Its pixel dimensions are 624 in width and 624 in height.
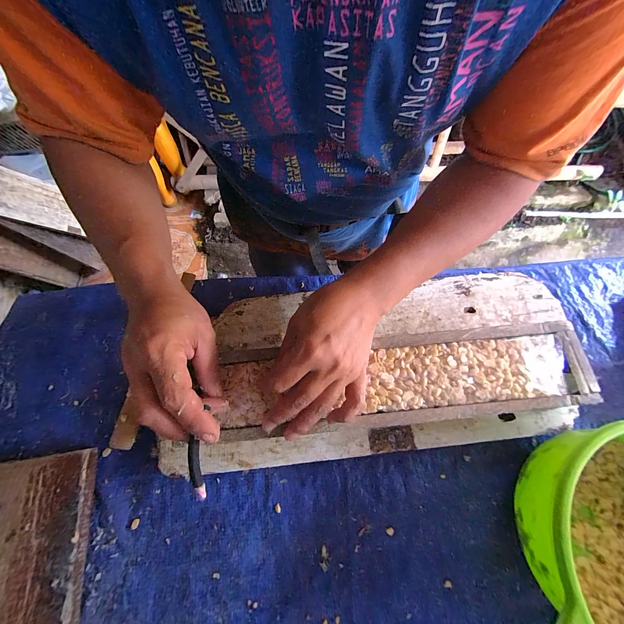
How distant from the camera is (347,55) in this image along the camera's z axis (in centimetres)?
16.6

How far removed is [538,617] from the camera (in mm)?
250

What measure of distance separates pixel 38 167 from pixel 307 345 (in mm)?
1663

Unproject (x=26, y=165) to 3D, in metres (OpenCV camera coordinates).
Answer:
(-1.200, -0.615, 1.109)

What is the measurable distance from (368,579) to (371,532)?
0.039 metres

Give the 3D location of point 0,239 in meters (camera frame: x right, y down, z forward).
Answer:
(-1.151, -0.268, 0.976)

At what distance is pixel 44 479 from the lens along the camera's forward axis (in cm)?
27.1

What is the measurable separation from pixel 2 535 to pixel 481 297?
57.5cm

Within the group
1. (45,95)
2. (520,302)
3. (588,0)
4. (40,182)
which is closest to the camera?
(588,0)

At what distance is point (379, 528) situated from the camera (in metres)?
0.277

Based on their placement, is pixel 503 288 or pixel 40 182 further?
pixel 40 182

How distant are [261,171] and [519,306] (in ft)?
1.167

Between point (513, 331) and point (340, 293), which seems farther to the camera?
point (513, 331)

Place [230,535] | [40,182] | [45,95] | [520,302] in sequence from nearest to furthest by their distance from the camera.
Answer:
[45,95], [230,535], [520,302], [40,182]

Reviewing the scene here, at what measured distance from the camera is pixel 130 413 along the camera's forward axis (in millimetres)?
299

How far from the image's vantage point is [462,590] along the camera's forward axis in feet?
0.857

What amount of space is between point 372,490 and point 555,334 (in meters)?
0.262

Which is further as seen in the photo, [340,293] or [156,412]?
[340,293]

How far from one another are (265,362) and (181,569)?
223mm

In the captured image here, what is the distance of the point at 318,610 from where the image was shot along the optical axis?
0.837 ft

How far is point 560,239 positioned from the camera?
141.5cm

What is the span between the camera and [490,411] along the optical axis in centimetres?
26.2

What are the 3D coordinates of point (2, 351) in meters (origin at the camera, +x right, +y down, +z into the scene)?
(-0.384, 0.049, 0.327)
